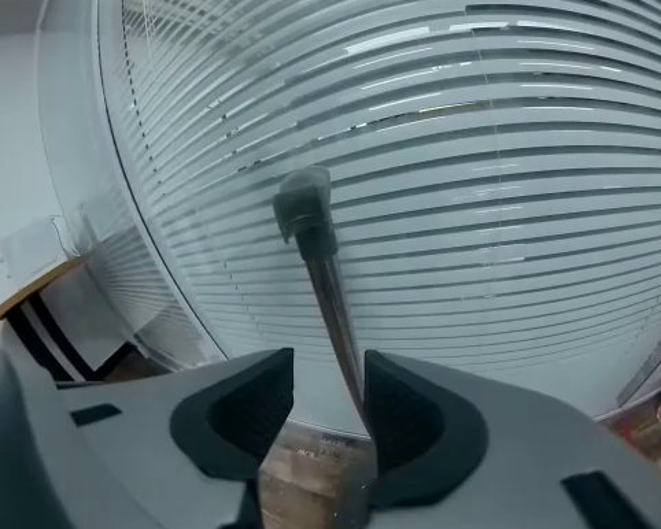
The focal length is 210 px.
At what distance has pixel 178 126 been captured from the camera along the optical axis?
202mm

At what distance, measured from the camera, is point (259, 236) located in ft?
0.826

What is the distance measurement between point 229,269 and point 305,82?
0.265 m

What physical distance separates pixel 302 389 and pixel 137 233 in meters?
0.514

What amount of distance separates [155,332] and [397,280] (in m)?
0.980

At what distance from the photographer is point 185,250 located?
316 mm

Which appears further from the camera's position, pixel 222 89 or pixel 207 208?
pixel 207 208

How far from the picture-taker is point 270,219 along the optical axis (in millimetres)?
234

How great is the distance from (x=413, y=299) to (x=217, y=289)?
1.042 ft

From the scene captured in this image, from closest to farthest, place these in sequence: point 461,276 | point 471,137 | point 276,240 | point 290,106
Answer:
1. point 471,137
2. point 290,106
3. point 461,276
4. point 276,240

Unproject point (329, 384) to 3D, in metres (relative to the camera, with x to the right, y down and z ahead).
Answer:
(-0.001, 0.239, 0.383)

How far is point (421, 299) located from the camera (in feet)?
0.745

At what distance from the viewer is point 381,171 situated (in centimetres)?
17.2

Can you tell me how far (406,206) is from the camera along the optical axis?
181 mm

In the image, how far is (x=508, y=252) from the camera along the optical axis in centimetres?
16.9

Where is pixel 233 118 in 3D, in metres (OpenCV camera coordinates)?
(-0.105, -0.157, 0.182)

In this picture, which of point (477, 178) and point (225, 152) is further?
point (225, 152)

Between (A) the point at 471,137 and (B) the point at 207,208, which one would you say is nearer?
(A) the point at 471,137

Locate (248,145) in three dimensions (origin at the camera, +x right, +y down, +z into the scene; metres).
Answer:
(-0.088, -0.127, 0.195)

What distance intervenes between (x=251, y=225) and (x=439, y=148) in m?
0.220

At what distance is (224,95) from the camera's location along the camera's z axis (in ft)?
0.557

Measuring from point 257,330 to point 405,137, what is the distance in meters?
0.376

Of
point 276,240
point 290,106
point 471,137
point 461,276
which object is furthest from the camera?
point 276,240
